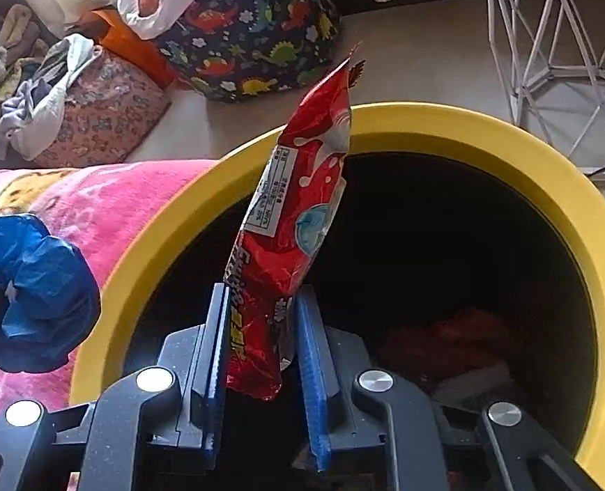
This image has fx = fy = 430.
Estimate the distance between the camera and pixel (x=194, y=1). In mm, please. Just the number.

927

Find out if pixel (x=469, y=294) is farther than 600 mm from the camera

No.

depth of pixel (x=124, y=154)
In mm, please. Just the number.

1422

How far away does pixel (x=377, y=8) sit from the point where this was shot? In mm, please. Just the number.

1242

Find the distance between pixel (x=369, y=237) and the camera. In mm, please. Just the number.

281

